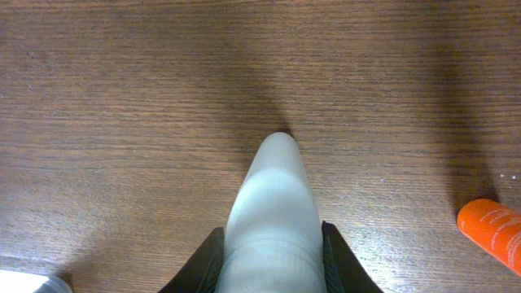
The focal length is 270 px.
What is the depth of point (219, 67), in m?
0.165
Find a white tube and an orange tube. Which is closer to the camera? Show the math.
White tube: pixel (272, 264), depth ≈ 6.9 cm
Orange tube: pixel (489, 223), depth ≈ 14.5 cm
Depths: 6.9 < 14.5
Closer: white tube
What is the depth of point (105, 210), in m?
0.191
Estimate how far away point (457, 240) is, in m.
0.171
